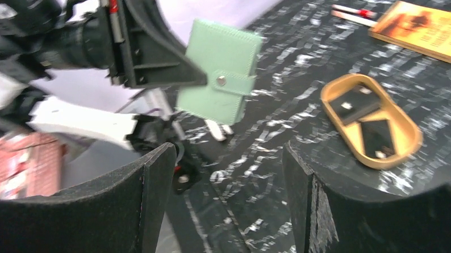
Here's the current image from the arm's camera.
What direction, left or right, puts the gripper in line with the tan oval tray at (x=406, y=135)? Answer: Right
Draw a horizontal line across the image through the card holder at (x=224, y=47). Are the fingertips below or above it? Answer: Below
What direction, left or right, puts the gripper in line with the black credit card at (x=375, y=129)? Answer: Right
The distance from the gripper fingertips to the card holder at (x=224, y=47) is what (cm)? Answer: 14.1 cm
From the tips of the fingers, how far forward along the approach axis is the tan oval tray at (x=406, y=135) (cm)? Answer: 16.9 cm
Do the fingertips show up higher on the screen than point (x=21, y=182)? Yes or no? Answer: Yes
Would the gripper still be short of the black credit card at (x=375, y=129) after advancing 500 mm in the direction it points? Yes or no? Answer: No
